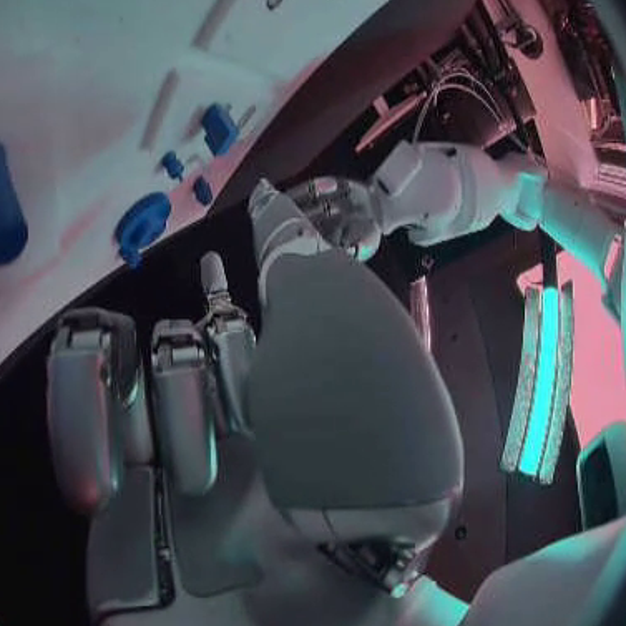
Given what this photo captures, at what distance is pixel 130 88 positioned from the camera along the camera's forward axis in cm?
6.3

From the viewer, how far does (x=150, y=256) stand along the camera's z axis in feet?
0.94

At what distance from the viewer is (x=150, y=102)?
0.261ft

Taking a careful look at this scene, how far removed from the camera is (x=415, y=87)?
1.11 m

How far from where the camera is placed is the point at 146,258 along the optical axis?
0.28 meters

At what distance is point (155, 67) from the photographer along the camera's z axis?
0.07m
